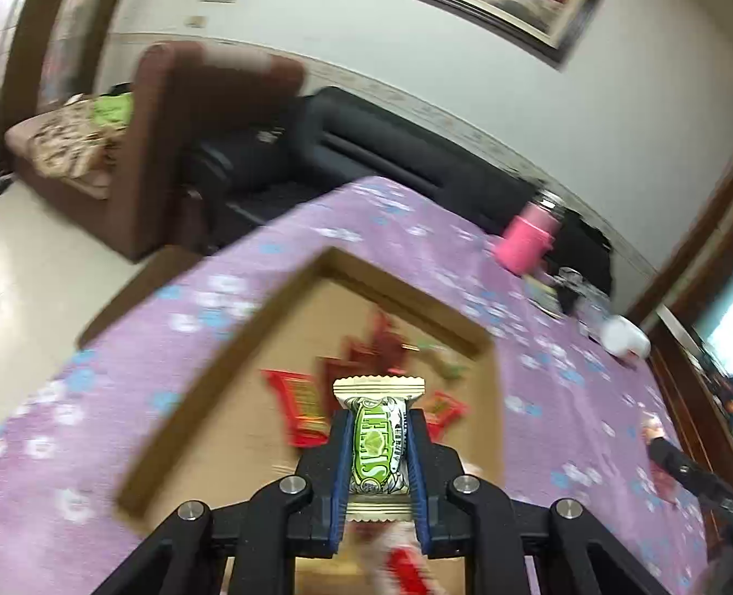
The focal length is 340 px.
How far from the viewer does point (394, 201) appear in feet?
2.10

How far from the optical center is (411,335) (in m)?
0.35

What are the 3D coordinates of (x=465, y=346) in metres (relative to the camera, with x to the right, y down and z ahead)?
(0.110, 0.053, 0.358)

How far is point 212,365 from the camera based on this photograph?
0.612 feet

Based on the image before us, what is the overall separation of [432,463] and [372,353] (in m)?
0.18

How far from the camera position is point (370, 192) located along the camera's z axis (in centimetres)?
62.3

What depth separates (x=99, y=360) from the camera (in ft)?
0.56

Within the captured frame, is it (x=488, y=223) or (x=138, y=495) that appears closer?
(x=138, y=495)

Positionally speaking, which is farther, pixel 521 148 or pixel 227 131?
pixel 521 148

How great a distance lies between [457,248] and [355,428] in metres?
0.55

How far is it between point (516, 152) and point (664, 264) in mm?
1048

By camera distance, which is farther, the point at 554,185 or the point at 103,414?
the point at 554,185

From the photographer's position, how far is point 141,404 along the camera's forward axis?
0.17 metres

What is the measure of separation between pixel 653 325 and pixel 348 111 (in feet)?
6.12

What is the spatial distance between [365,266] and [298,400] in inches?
6.92

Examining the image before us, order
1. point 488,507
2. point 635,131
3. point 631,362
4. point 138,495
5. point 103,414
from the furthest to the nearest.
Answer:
point 635,131
point 631,362
point 103,414
point 138,495
point 488,507

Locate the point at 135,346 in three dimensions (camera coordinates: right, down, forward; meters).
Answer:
(-0.163, 0.030, 0.195)

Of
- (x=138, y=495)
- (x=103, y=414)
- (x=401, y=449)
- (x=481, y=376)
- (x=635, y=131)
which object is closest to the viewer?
(x=401, y=449)

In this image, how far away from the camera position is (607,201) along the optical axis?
1499 millimetres

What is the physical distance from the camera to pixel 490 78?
4.560 feet

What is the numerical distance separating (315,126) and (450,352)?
1478mm

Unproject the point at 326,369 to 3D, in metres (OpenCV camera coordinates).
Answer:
(-0.026, 0.047, 0.218)

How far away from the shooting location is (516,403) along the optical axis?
1.108 feet
